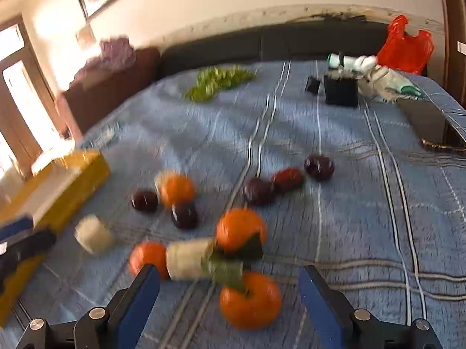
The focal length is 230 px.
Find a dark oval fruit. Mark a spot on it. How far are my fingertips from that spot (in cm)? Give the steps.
Where the fingertips would meet: pixel (230, 269), depth ≈ 12.9 cm
Dark oval fruit: pixel (145, 200), depth ≈ 22.7 cm
Forward = object depth − fingertip depth = 22.7 − 12.9 = 9.8 cm
Right of the fingertips ≈ -8.7 cm
Down from the fingertips ≈ -4.3 cm
Total distance = √(forward² + right² + down²) = √(9.8² + (-8.7)² + (-4.3)²) = 13.8 cm
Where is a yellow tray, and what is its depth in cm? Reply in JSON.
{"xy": [56, 180], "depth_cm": 37.3}
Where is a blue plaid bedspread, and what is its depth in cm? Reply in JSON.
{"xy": [417, 232], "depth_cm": 13.7}
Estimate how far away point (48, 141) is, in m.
2.43
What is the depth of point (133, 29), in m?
1.48
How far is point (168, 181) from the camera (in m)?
0.22
